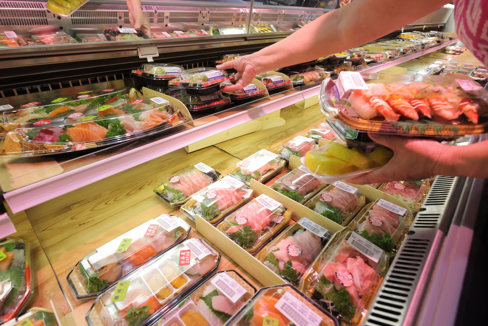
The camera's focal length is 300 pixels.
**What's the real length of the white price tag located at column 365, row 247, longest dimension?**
0.058 m

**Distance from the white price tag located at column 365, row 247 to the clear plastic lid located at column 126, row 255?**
0.377 m

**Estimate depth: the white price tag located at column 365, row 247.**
0.463 m

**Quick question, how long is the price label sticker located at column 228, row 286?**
0.048 m

